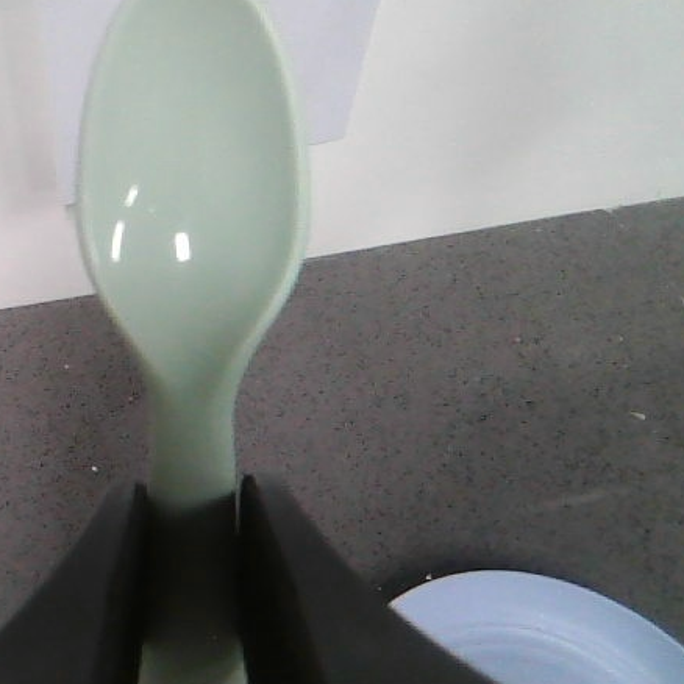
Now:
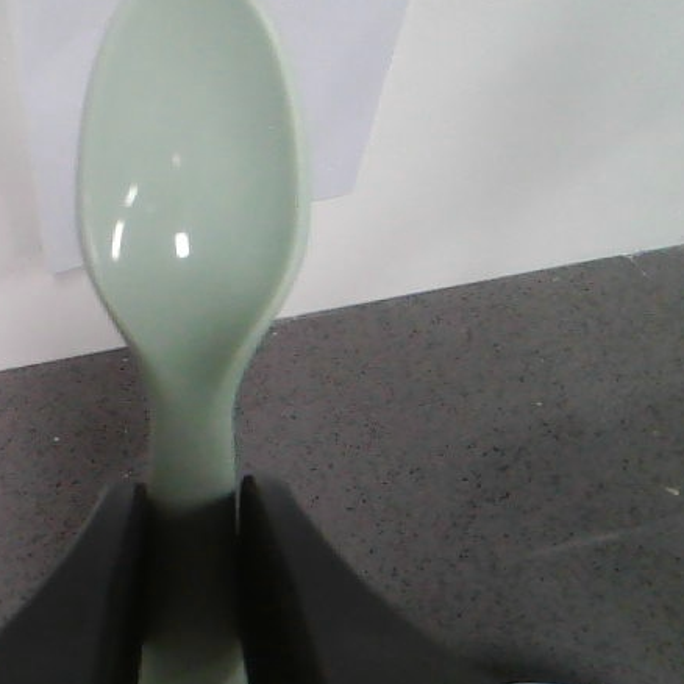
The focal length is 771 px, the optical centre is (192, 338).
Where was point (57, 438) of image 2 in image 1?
[67, 365]
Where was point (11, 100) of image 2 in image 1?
[31, 36]
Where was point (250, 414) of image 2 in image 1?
hidden
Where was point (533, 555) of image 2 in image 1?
[506, 469]
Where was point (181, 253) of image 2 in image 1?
moved
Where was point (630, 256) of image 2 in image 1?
[609, 210]
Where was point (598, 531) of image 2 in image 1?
[569, 450]
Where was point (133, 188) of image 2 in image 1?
moved
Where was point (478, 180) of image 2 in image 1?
[463, 128]
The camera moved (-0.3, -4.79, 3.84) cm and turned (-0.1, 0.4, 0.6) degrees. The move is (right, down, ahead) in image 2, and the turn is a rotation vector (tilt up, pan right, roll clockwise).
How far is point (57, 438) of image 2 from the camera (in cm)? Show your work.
Same point in image 1: (67, 365)
Lens distortion: small
Corrected for the turn = (67, 365) rotated by (0.1, -0.4, -0.6) degrees = (62, 365)
Disparity in y = 365 - 438 = -73 px
Pixels from centre = 365 - 338 = 27 px
Depth = (focal length × move down - pixels from centre × move ahead) / disparity = (771 × (-4.79) - 27 × 3.84) / (-73) = (-3693.09 - 103.68) / (-73) = -3796.77 / (-73) = 52.0 cm
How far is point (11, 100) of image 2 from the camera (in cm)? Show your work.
Same point in image 1: (31, 36)
Lens distortion: small
Corrected for the turn = (31, 36) rotated by (0.1, -0.4, -0.6) degrees = (22, 36)
Disparity in y = 36 - 100 = -64 px
Pixels from centre = 36 - 338 = -302 px
Depth = (focal length × move down - pixels from centre × move ahead) / disparity = (771 × (-4.79) - (-302) × 3.84) / (-64) = (-3693.09 - (-1159.68)) / (-64) = -2533.41 / (-64) = 39.6 cm
